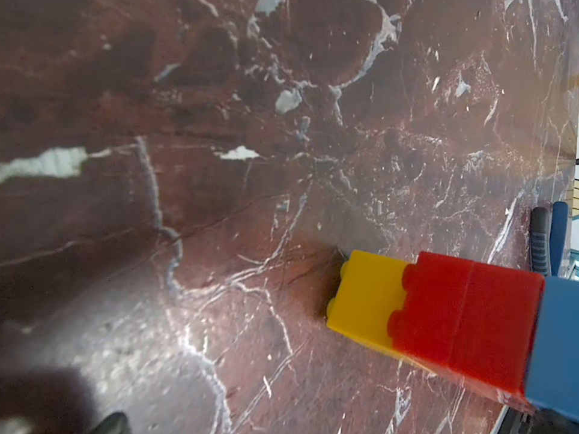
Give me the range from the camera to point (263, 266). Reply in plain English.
Point (263, 266) sits 14.3 cm from the camera.
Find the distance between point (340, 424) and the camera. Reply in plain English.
Seen from the camera, point (340, 424) lies at a depth of 18.8 cm.
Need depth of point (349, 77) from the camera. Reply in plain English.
The distance from the camera to point (349, 77) is 16.5 cm.
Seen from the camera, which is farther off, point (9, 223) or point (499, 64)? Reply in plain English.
Between point (9, 223) and point (499, 64), the more distant from the lens is point (499, 64).
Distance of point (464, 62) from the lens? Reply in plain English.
Point (464, 62) is at a depth of 24.6 cm.
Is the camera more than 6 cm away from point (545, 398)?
yes
